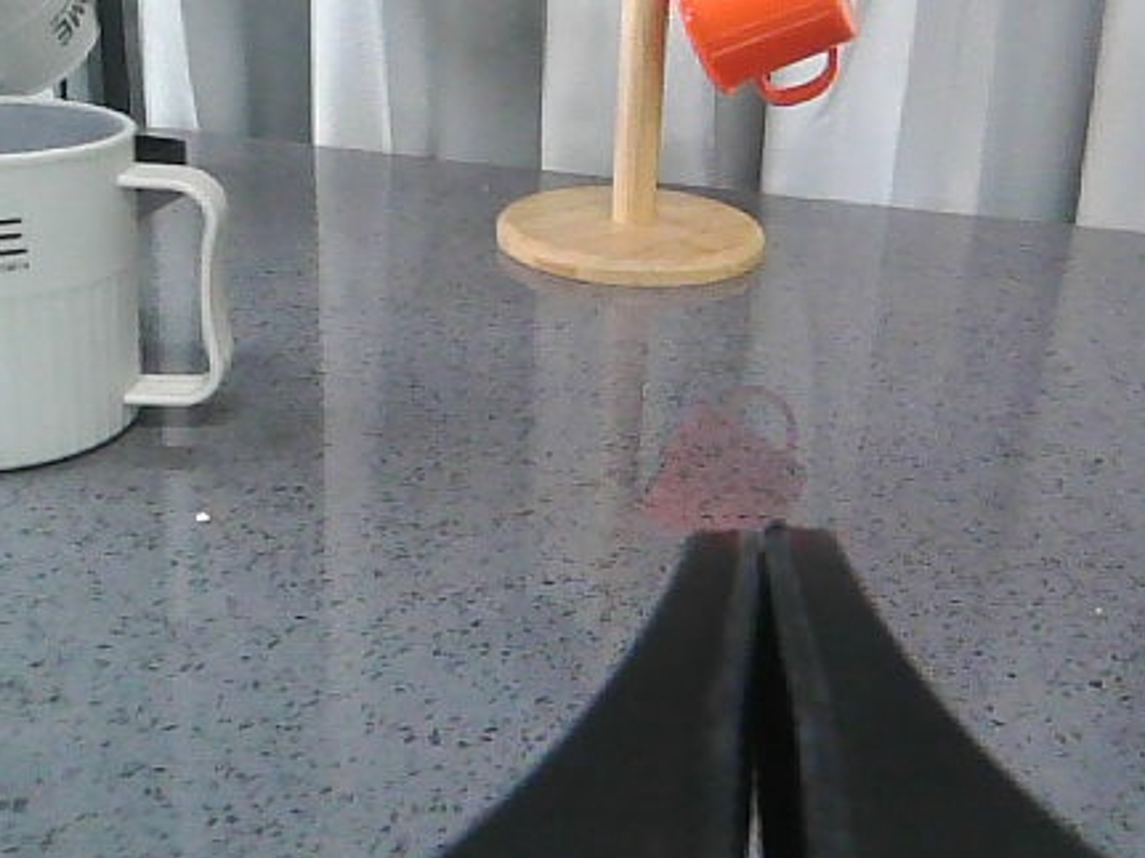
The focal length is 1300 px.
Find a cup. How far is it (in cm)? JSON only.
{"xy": [30, 277], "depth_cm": 37.2}
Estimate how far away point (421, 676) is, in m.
0.318
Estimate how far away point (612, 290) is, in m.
0.585
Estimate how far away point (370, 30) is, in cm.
75.1
